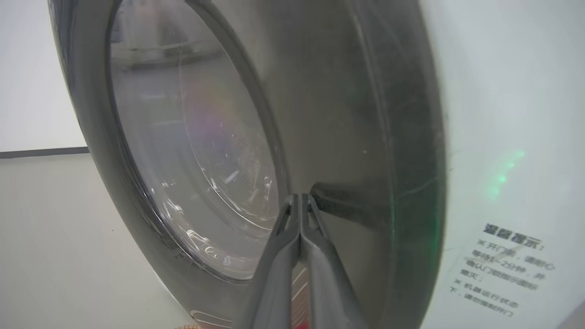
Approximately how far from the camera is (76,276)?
0.608m

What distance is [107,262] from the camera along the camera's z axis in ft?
2.150

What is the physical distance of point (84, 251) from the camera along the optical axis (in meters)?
0.687

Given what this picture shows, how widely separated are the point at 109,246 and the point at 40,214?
1.290 ft

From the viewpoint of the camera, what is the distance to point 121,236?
29.75 inches

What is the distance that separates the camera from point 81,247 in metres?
0.700

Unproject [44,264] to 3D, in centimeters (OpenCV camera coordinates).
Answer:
(-72.9, 30.9, 63.0)

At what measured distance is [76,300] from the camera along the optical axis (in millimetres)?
546

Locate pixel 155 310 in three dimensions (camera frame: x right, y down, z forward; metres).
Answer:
(-0.327, 0.368, 0.537)

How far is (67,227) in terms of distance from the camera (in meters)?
0.771

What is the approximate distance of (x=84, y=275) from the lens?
0.612 meters

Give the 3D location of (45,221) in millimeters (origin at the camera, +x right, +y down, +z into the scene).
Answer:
(-904, 223, 793)

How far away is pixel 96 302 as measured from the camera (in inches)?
21.49
